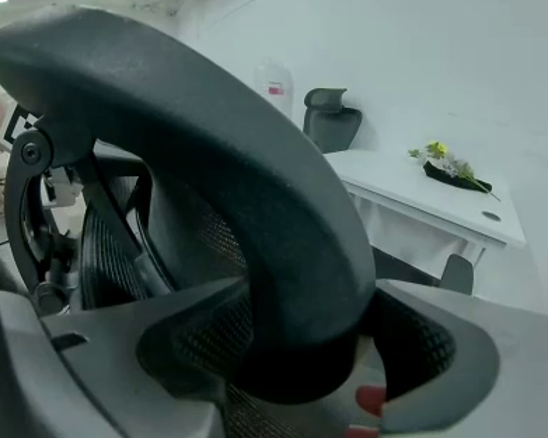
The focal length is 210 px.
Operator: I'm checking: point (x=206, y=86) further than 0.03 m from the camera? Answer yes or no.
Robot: Yes.
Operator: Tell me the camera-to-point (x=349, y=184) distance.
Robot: Roughly 0.898 m.
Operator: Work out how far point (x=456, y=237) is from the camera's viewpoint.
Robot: Somewhere near 1.107 m.
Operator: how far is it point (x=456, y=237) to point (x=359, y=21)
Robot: Best guess: 1.686 m.
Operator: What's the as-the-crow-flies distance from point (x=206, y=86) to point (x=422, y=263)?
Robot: Estimated: 1.747 m.
